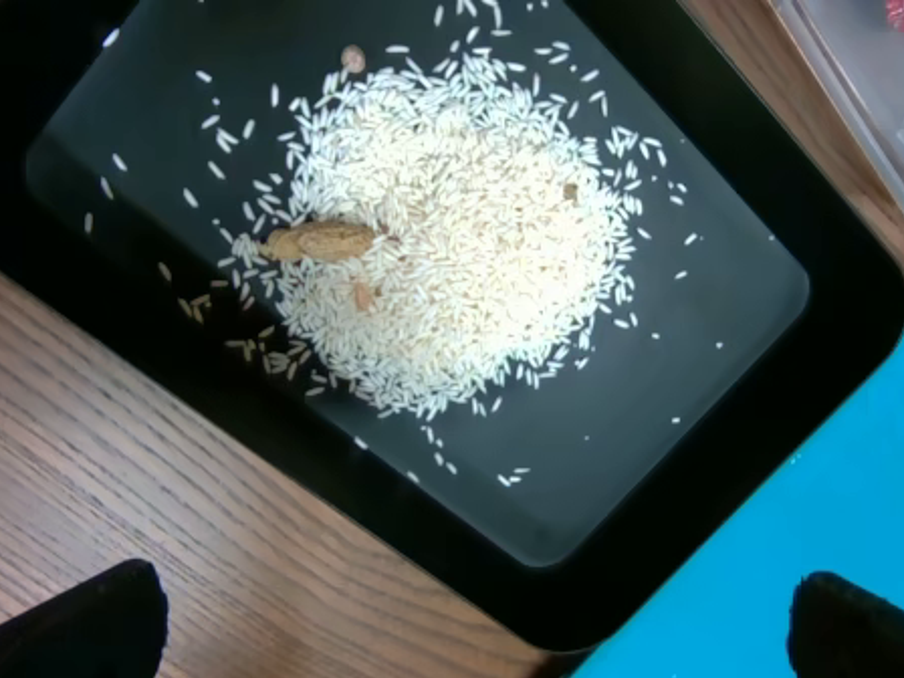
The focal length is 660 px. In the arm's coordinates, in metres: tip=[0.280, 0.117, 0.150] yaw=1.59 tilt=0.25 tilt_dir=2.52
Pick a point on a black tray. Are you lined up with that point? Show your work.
Black tray: pixel (561, 574)
Where the gripper would land: (413, 352)
Gap right in the image ≈ 0.060 m
Gap up in the image ≈ -0.097 m
Image right, in the arm's axes = (cos(yaw), sin(yaw)) = (cos(1.59), sin(1.59)) = (-0.019, 1.000)
Image up, in the arm's axes = (-sin(yaw), cos(yaw)) = (-1.000, -0.019)
Move = gap right · image right + gap up · image up = 0.060 · (-0.019, 1.000) + (-0.097) · (-1.000, -0.019) = (0.096, 0.062) m
Target = tip + move = (0.280, 0.117) + (0.096, 0.062) = (0.376, 0.179) m
Length of the move = √(0.096² + 0.062²) = 0.114 m
Lined up (within 0.02 m)? 0.114 ≥ 0.02, so no
